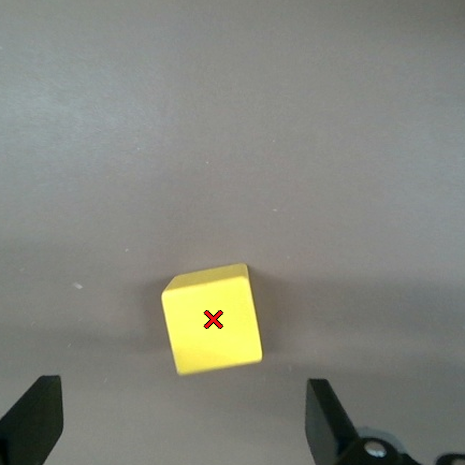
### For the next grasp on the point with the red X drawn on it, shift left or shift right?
right

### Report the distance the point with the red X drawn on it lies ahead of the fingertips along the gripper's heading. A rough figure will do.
3 inches

